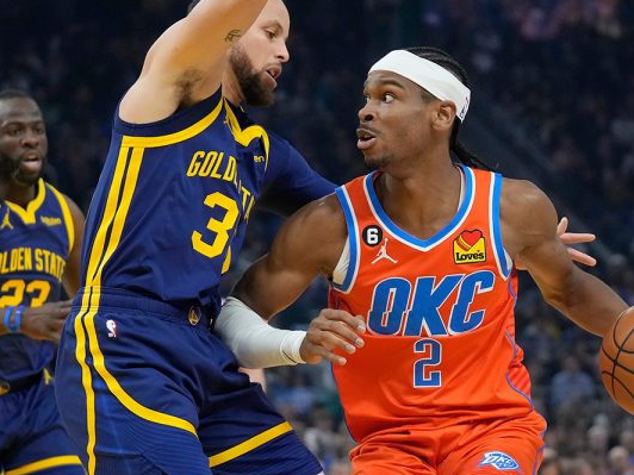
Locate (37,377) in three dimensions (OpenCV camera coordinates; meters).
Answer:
(-1.22, 0.61, 5.72)

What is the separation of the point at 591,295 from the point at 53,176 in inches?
483

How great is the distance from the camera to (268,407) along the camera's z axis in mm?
4264

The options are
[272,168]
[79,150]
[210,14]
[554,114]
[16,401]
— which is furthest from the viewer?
[554,114]

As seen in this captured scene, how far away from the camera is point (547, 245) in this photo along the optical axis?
15.1 ft

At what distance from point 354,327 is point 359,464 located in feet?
2.47

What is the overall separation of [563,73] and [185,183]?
736 inches

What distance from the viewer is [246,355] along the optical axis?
13.6 feet

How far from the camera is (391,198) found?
4.60 meters

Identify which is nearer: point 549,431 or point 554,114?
point 549,431

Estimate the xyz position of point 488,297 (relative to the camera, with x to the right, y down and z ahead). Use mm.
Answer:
(578, 202, 4438)

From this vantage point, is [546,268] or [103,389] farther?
[546,268]

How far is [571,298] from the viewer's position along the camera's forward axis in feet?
15.8

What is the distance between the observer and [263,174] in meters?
4.45

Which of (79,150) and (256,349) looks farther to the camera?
(79,150)

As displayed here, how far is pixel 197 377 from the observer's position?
3.96 m

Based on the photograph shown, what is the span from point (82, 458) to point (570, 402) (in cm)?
953

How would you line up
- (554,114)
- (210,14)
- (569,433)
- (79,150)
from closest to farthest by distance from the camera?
1. (210,14)
2. (569,433)
3. (79,150)
4. (554,114)

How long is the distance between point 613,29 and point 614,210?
18.5ft

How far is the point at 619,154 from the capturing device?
20499 millimetres

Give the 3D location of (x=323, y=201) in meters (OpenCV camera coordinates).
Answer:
(0.02, -0.13, 4.63)

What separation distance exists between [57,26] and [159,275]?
58.7 feet

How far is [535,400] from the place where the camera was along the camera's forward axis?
1295cm
